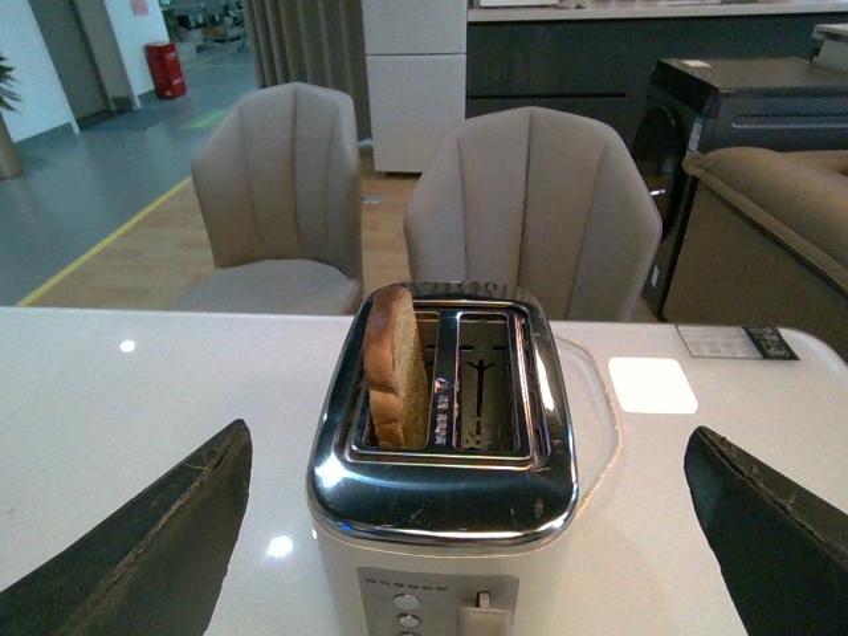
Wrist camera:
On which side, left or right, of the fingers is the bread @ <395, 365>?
Left.
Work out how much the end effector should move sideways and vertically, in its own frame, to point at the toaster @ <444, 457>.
0.3 cm to the right; 14.1 cm down.
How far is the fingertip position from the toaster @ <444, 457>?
19.9 cm.
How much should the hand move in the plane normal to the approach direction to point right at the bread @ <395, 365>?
2.6 cm to the left; 11.7 cm down.
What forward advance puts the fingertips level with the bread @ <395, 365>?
19.7 cm.
